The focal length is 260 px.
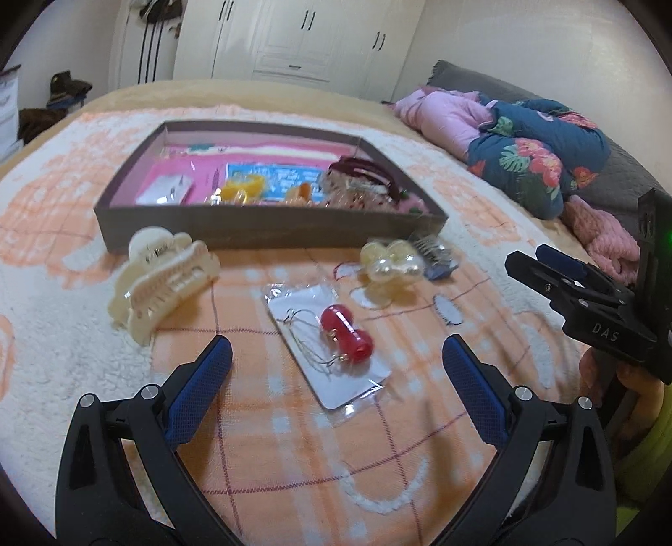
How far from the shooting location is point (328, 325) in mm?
129

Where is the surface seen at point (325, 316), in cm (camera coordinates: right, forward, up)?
(-0.5, 13.1, -2.5)

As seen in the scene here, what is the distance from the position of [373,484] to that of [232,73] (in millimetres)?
2757

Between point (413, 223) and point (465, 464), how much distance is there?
18.9 centimetres

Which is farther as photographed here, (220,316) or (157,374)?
(220,316)

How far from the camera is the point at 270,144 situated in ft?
1.083

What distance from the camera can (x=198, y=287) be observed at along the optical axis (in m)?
0.137

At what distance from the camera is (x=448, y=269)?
214 mm

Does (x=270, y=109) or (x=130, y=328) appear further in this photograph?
(x=270, y=109)

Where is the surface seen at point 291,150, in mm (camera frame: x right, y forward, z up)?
(-63, 338, 167)

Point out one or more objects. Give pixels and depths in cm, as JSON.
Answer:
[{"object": "tray", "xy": [269, 230], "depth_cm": 17.5}, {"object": "blue card", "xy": [273, 178], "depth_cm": 26.0}]

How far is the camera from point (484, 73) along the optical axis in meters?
1.372

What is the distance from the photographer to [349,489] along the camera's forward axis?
0.265 ft

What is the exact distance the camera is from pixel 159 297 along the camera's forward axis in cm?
10.7

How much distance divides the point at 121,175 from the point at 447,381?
287 millimetres

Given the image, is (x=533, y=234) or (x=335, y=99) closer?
(x=533, y=234)

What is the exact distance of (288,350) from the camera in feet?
0.419

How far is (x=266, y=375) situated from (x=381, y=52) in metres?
3.092
